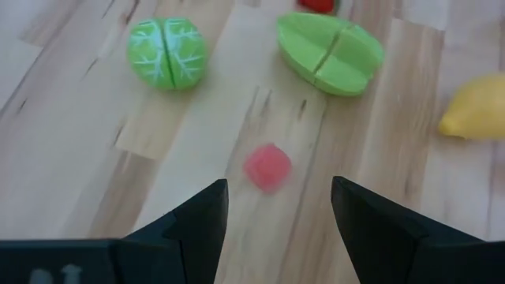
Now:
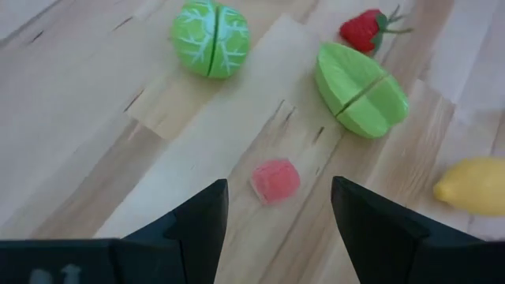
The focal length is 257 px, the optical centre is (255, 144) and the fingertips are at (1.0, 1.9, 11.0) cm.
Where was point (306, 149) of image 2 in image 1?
[293, 128]
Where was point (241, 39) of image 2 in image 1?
[193, 43]
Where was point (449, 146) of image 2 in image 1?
[446, 75]
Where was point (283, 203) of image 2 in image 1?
[283, 187]
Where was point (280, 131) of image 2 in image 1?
[262, 117]
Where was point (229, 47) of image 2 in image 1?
[183, 55]
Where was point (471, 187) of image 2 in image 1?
[476, 111]
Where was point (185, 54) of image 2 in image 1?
[146, 75]
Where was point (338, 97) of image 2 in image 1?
[305, 66]
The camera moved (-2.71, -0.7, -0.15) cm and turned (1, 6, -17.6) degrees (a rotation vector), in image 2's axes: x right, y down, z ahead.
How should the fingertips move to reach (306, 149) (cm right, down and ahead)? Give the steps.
Same point in image 1: (293, 128)
Lens distortion: small
With the camera's turn undone = (293, 128) rotated by (-1, -6, 17.6) degrees = (269, 141)
Shift in x = 269 - 306 = -37 px
Pixels from centre = 269 - 255 = 14 px
Depth = (focal length × move right - pixels from centre × move ahead) / shift = (257 × (-2.71) - 14 × (-0.15)) / (-37) = (-696.47 - (-2.1)) / (-37) = -694.37 / (-37) = 18.8 cm
Right of the camera = (x - centre x) × depth / focal length = (306 - 255) × 18.8 / 257 = 3.7 cm
Down from the camera = (y - centre y) × depth / focal length = (149 - 144) × 18.8 / 257 = 0.4 cm
Offset = (right, down, depth) - fingertips = (3.7, 0.4, 18.8) - (1.0, 1.9, 11.0) = (2.7, -1.5, 7.8) cm
Is that point where the fingertips would close? no
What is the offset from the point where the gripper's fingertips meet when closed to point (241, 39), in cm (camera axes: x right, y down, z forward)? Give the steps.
Same point in image 1: (193, 43)
Lens distortion: small
With the camera's turn undone = (193, 43) rotated by (-1, -6, 17.6) degrees = (199, 27)
Shift in x = 199 - 241 = -42 px
Pixels from centre = 199 - 255 = -56 px
Depth = (focal length × move right - pixels from centre × move ahead) / shift = (257 × (-2.71) - (-56) × (-0.15)) / (-42) = (-696.47 - 8.4) / (-42) = -704.87 / (-42) = 16.8 cm
Right of the camera = (x - centre x) × depth / focal length = (241 - 255) × 16.8 / 257 = -0.9 cm
Down from the camera = (y - centre y) × depth / focal length = (39 - 144) × 16.8 / 257 = -6.9 cm
Offset = (right, down, depth) - fingertips = (-0.9, -6.9, 16.8) - (1.0, 1.9, 11.0) = (-1.9, -8.8, 5.8) cm
Is that point where the fingertips would close? no
